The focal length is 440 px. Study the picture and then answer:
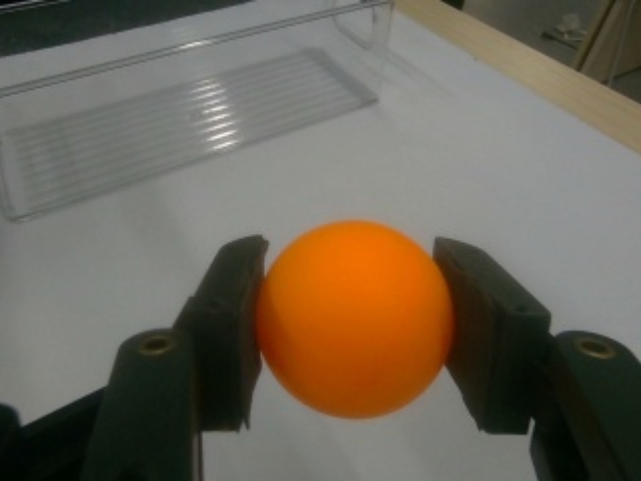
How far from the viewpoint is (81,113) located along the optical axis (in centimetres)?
21.4

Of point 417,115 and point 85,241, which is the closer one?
point 85,241

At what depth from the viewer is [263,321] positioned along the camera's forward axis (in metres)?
0.081

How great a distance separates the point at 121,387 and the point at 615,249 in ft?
0.844

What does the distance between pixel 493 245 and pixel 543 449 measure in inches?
7.10

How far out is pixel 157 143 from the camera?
255 millimetres

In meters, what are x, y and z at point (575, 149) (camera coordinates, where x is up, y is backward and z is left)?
(0.060, -0.290, -0.168)

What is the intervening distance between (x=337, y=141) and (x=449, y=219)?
0.091 meters

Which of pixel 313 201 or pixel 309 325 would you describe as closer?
pixel 309 325

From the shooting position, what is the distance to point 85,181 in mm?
246

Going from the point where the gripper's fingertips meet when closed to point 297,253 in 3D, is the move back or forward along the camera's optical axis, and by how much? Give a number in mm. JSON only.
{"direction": "back", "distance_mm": 30}

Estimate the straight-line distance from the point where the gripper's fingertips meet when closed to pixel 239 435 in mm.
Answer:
97

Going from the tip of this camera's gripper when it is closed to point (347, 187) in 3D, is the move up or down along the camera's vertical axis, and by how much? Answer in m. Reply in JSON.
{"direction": "up", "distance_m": 0.038}

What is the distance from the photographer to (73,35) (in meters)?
0.267

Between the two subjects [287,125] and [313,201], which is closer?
[313,201]

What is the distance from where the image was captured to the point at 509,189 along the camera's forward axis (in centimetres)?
26.4

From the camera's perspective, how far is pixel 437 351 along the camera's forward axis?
0.079m

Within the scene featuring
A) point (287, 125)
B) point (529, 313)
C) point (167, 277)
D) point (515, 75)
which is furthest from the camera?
point (515, 75)

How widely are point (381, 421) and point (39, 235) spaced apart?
200mm

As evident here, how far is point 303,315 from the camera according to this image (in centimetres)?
7.4

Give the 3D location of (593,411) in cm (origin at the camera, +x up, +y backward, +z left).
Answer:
(-2.1, -5.4, -3.3)

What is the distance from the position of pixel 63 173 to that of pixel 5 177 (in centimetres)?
2.9

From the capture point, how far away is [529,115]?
12.39 inches

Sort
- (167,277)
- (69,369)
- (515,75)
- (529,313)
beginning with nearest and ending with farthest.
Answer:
(529,313) < (69,369) < (167,277) < (515,75)

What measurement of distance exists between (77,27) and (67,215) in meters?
0.123

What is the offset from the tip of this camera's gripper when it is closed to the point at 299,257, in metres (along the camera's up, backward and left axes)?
(0.003, 0.032, 0.009)

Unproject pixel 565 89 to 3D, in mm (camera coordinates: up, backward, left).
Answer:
(130, -379, -211)
